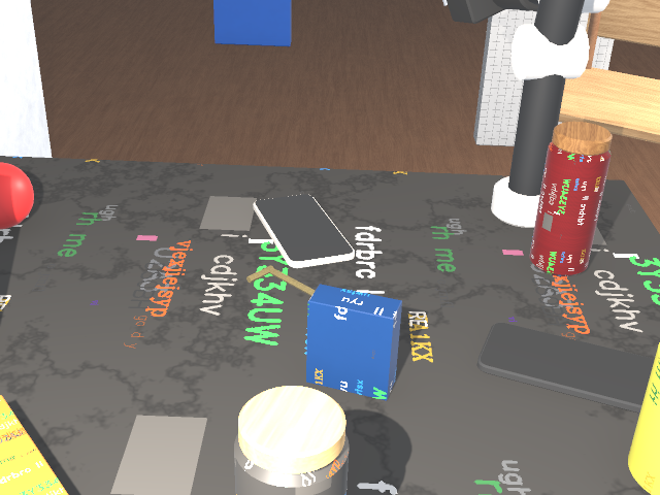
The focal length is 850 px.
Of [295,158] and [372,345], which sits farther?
[295,158]

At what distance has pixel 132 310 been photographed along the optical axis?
0.80 metres

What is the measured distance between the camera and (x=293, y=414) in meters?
0.47

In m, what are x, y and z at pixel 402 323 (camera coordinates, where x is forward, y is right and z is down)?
(0.799, 0.068, 0.071)

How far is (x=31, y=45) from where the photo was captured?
2.55m

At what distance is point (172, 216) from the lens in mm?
973

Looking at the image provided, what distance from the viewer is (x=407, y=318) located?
0.81m

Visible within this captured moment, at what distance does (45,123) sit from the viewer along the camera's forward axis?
8.854 ft

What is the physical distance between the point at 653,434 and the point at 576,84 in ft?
6.05

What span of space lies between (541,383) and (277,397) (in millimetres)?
317

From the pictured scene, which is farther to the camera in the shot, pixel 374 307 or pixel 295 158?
pixel 295 158

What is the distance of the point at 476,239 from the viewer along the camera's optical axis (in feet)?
3.11

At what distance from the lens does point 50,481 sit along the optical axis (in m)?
0.56

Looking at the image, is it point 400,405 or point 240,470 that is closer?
point 240,470

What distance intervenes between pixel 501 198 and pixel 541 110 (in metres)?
0.11

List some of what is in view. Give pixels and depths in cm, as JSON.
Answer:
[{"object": "jar", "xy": [291, 444], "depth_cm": 44.6}, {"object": "hex key", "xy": [282, 277], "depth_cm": 85.5}, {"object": "phone", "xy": [302, 231], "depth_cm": 93.4}, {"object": "box", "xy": [353, 341], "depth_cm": 68.1}]

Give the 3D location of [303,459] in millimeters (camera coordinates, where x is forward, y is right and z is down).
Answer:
(442, -14, 110)

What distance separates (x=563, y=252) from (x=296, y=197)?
0.32m
